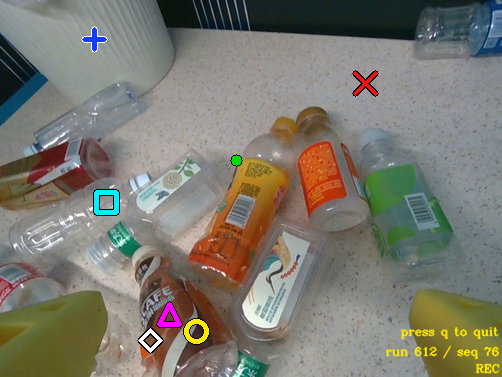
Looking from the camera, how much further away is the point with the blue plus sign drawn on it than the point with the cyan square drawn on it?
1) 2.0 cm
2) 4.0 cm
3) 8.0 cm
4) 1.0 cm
3)
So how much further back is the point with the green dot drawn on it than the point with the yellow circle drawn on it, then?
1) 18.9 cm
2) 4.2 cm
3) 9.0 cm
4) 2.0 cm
1)
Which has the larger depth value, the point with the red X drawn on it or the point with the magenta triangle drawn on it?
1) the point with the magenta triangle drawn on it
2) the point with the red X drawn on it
2)
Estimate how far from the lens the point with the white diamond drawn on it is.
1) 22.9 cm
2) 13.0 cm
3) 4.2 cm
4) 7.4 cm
1)
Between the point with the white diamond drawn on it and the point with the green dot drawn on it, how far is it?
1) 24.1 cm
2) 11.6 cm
1)
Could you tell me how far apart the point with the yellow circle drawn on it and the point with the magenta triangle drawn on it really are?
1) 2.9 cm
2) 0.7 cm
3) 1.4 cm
1)
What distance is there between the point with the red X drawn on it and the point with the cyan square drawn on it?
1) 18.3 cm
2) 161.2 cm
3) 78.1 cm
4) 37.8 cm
4)
